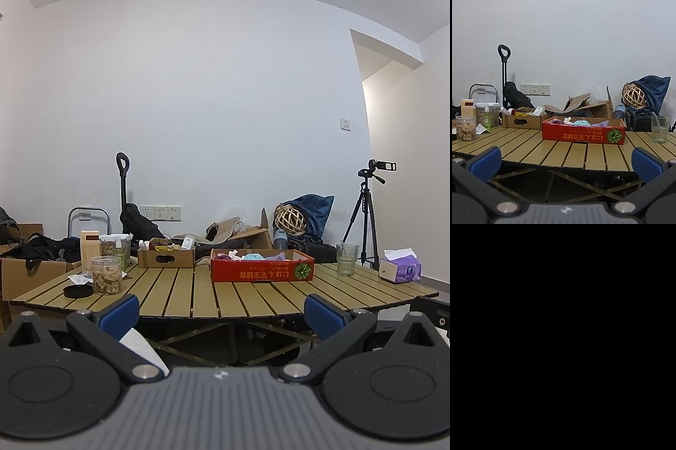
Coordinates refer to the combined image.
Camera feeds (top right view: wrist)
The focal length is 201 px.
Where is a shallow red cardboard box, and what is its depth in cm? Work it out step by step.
Location: (583, 133)
Edges: (541, 127), (625, 132)
Span in the image = √((625 - 541)² + (132 - 127)²) = 84 px
True span ≈ 32.9 cm
Depth = focal length · true span / span in the image = 201 · 32.9 / 84 = 78.7 cm
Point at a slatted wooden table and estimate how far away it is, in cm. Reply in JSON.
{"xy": [567, 149], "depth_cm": 68.0}
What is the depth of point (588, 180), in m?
0.595
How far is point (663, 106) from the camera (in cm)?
153.2
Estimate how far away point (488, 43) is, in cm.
167.2
